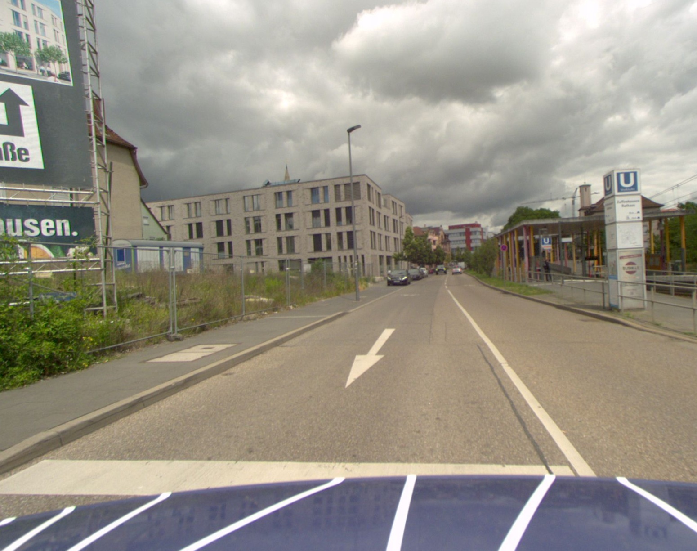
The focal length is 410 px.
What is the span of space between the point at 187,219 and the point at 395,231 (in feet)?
111

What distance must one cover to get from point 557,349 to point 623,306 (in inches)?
176

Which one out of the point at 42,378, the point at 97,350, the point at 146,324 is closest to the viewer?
the point at 42,378

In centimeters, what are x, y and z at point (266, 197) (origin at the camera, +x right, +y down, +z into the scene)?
(-1156, -1146, 6305)

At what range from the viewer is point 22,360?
6.22m

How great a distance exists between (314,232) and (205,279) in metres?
44.1

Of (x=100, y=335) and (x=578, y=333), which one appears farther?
(x=578, y=333)

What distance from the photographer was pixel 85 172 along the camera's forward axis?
9109mm

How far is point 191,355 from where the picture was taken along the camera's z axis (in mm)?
8561

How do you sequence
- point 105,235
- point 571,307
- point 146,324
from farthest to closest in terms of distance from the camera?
point 571,307 > point 105,235 > point 146,324

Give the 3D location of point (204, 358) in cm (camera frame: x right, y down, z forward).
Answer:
(-256, 152, 803)

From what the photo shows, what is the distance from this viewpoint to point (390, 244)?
70313mm

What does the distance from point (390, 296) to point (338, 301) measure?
12.5 ft

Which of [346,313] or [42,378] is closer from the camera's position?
[42,378]

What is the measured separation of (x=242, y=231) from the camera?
65188mm

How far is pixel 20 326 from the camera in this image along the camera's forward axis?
6.52 meters

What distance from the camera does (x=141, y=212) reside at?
3223cm

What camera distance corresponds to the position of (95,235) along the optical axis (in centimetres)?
916

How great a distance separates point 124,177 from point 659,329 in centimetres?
3288

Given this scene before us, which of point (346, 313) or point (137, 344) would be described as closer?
point (137, 344)

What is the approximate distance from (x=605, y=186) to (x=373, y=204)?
161ft

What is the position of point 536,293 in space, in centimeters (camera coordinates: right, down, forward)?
(963, 94, 1969)

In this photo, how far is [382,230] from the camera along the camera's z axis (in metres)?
64.9
